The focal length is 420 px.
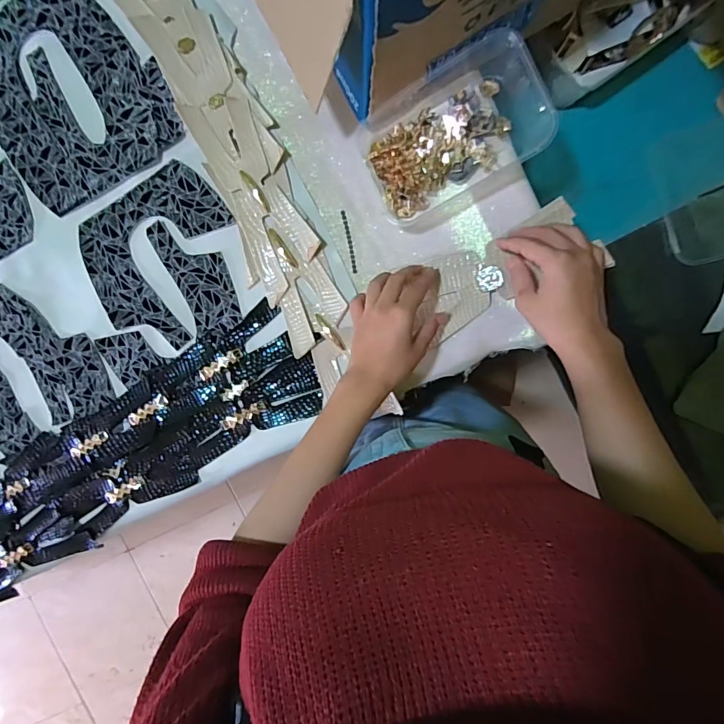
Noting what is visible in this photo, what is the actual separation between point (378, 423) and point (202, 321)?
0.26m

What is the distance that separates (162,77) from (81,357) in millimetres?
343

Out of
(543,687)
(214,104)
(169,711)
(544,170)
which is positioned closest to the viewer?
(543,687)

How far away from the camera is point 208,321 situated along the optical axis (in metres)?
0.50

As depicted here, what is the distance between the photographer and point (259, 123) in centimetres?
48.3

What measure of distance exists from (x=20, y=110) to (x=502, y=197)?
566 millimetres

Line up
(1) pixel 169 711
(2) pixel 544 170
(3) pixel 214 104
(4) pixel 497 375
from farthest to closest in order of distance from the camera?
(4) pixel 497 375
(2) pixel 544 170
(3) pixel 214 104
(1) pixel 169 711

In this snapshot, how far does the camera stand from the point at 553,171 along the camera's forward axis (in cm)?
64.1

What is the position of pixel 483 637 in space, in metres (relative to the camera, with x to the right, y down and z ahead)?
(0.048, 0.112, 0.169)

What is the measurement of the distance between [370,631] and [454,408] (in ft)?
1.42

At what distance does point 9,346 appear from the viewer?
48.6cm

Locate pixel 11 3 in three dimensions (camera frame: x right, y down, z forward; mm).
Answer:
(-400, -407, 466)

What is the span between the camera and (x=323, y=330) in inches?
19.61

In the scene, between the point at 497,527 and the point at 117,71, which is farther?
the point at 117,71

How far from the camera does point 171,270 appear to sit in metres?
0.49

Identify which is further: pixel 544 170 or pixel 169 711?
pixel 544 170

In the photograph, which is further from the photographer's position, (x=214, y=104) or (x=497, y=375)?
(x=497, y=375)

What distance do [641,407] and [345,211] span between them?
0.35 m

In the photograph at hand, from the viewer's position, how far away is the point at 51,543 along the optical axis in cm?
49.0

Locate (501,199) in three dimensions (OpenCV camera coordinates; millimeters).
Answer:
(145, -172, 492)

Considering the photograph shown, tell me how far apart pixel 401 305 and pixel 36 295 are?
442 millimetres

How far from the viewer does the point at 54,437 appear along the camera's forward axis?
493mm

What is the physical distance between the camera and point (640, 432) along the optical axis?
367 mm
